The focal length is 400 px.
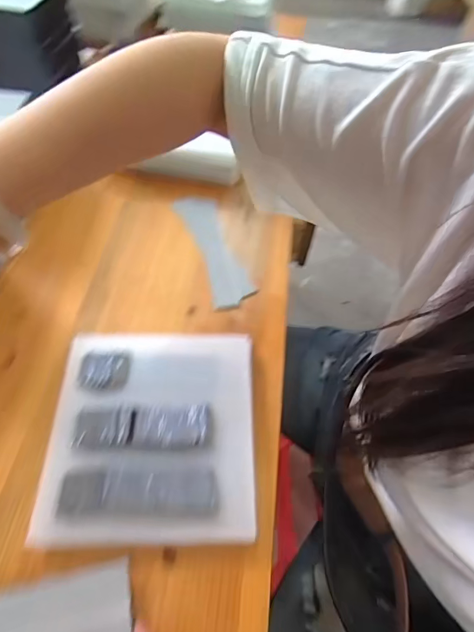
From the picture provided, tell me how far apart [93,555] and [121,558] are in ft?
0.063

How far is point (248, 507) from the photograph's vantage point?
31.3 centimetres

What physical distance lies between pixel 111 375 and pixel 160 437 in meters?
0.069

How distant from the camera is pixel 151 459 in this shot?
32.4cm

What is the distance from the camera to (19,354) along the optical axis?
0.374 m

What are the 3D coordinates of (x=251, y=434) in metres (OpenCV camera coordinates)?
(0.011, 0.096, 0.343)

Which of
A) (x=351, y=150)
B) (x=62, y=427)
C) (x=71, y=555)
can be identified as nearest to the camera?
(x=351, y=150)

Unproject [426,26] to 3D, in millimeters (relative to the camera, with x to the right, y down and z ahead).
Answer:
(989, -1514, 1997)

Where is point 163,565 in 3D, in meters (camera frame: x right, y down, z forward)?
(-0.052, 0.173, 0.300)

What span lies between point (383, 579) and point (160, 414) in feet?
1.100

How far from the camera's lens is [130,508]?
306 mm

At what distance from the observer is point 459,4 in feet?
6.367

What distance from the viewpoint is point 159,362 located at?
0.367 meters

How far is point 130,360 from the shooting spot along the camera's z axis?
365 mm

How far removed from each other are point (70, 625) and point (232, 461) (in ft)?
0.461

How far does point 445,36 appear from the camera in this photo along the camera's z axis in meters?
2.031

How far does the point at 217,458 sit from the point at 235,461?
0.014 meters

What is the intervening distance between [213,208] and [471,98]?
1.077 feet

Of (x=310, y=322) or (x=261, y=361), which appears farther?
(x=310, y=322)

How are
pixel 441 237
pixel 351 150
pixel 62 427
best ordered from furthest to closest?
pixel 62 427, pixel 351 150, pixel 441 237

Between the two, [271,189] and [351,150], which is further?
[271,189]

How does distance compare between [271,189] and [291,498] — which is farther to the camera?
[291,498]

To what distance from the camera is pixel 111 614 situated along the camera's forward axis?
0.276 metres
